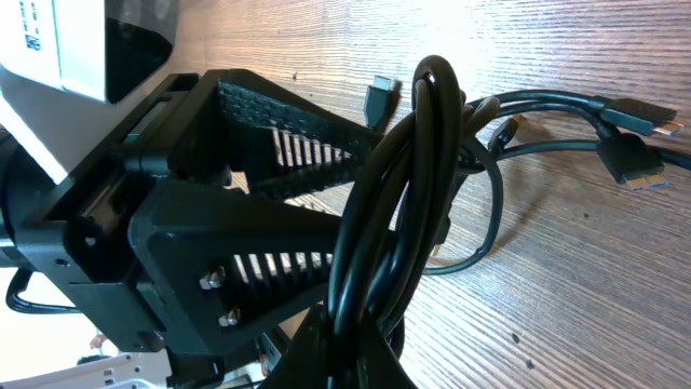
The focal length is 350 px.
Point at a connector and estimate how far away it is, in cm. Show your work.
Pixel: (632, 161)
Edges: (616, 136), (650, 187)
Size in the image = √((650 − 616)² + (187 − 136)²) = 61 px
Real size ≈ 2.5 cm
Depth = focal length × real size ÷ size in the image = 350 × 2.5 ÷ 61 = 14.3 cm
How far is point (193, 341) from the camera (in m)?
0.109
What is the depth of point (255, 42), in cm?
47.4
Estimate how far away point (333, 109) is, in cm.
35.7
